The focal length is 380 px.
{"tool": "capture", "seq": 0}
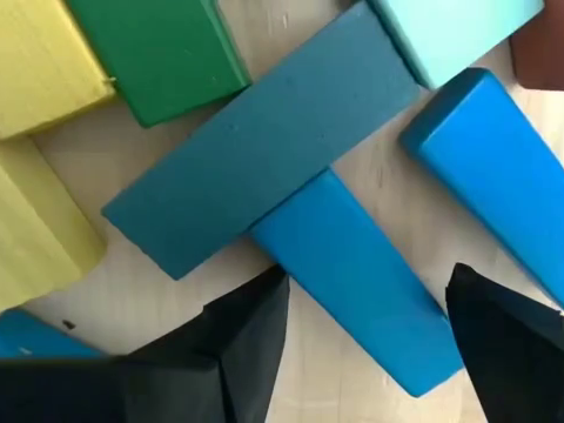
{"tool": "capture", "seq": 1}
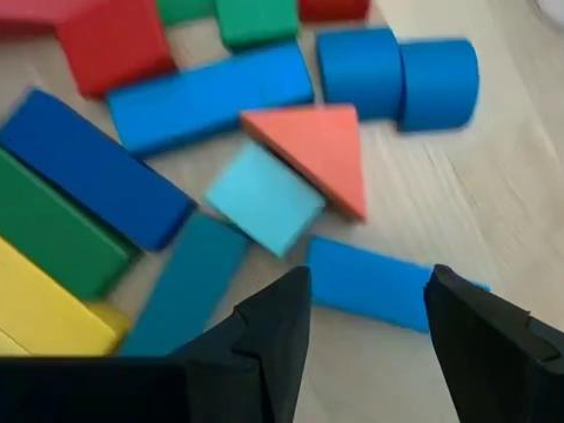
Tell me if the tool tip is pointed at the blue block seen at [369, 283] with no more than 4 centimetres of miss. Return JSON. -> {"estimate": true}
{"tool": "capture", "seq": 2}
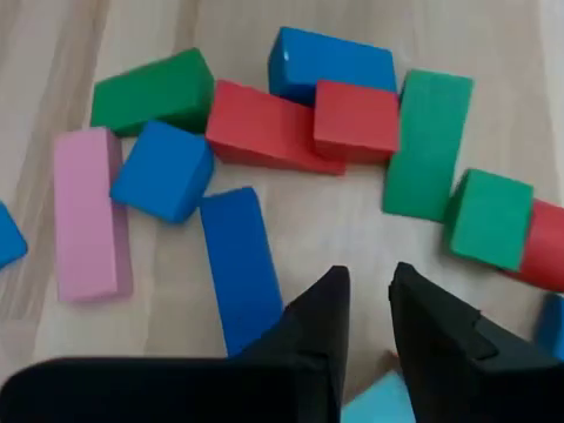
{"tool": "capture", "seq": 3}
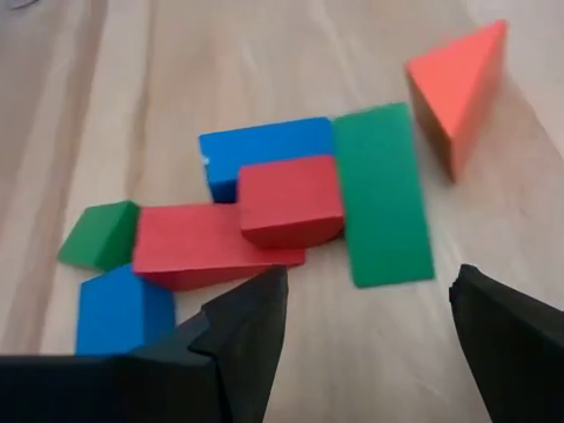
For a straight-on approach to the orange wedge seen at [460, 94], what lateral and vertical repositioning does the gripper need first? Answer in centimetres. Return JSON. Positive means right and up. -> {"right_cm": 3.2, "up_cm": 4.8}
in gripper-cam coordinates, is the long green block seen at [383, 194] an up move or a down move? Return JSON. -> {"estimate": "up"}
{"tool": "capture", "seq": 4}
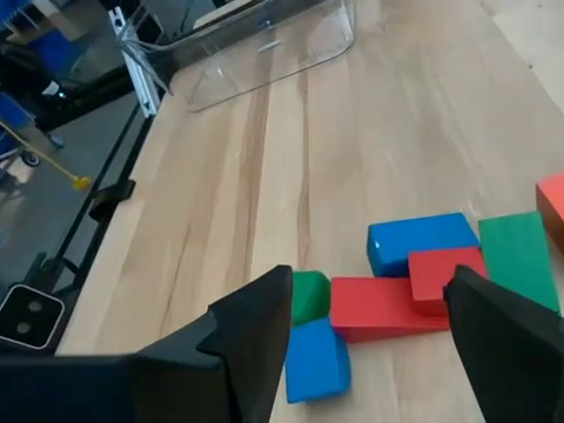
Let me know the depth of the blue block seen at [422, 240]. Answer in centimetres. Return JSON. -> {"estimate_cm": 22.0}
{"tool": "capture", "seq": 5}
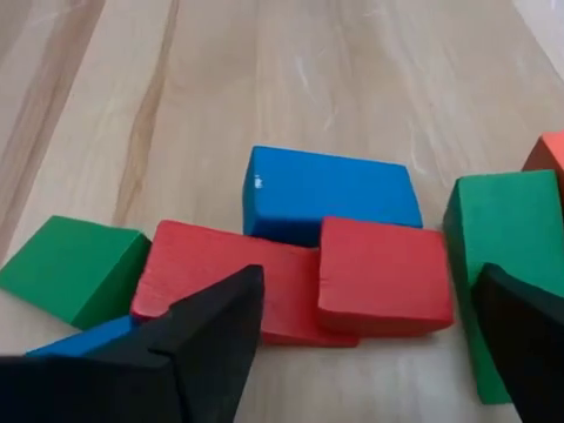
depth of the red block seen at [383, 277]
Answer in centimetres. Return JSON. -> {"estimate_cm": 10.5}
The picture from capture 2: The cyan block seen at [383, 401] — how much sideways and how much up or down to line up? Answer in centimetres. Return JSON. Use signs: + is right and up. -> {"right_cm": 0.7, "up_cm": -6.2}
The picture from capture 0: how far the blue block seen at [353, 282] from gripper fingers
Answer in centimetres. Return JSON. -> {"estimate_cm": 1.3}
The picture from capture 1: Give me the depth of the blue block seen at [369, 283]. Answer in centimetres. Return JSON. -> {"estimate_cm": 14.8}
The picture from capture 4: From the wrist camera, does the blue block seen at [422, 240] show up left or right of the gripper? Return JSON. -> {"estimate": "right"}
